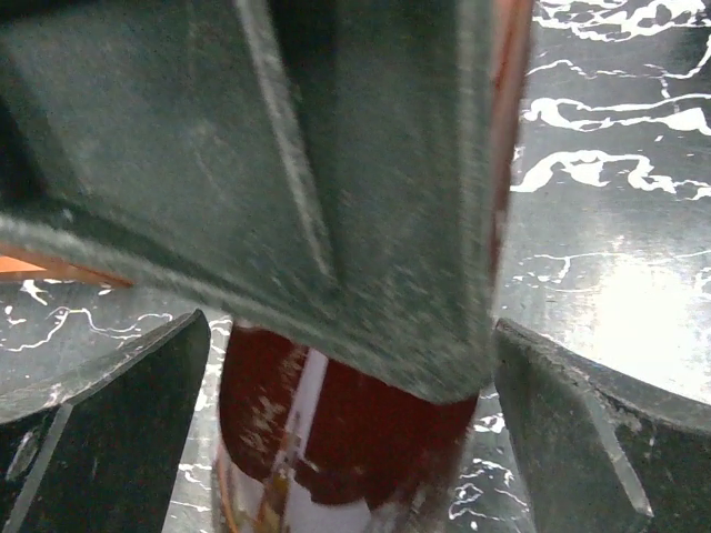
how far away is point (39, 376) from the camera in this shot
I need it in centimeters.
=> 35.1 centimeters
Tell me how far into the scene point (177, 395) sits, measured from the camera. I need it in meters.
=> 0.127 meters
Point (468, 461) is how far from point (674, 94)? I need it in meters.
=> 0.242 meters
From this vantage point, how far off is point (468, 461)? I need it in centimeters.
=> 25.2 centimeters
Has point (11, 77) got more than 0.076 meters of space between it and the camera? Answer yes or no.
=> no
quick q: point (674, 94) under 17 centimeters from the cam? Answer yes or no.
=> no
